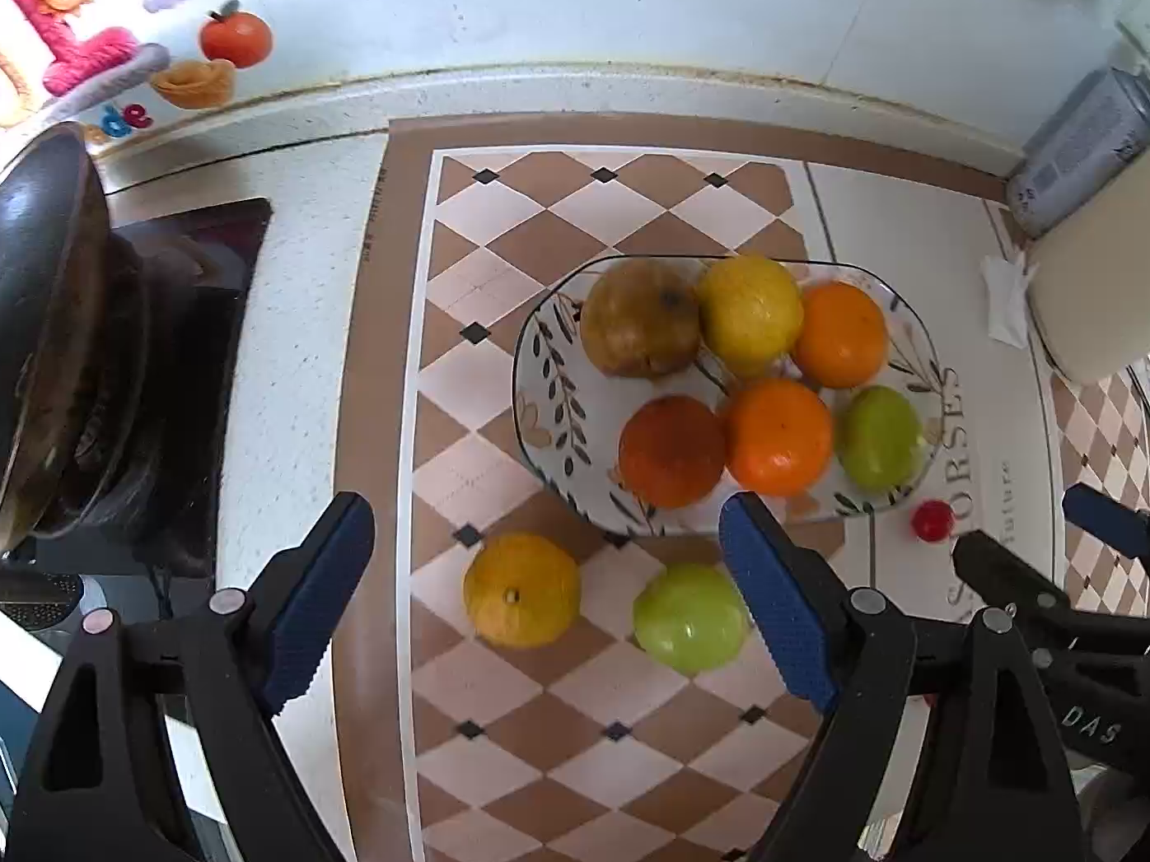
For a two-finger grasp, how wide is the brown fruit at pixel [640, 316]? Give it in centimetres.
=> 5.9 centimetres
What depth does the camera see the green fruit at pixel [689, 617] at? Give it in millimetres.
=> 208 millimetres
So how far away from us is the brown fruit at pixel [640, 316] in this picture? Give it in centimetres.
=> 23.2 centimetres
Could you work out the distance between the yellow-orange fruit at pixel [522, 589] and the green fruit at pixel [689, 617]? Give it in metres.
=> 0.080 metres
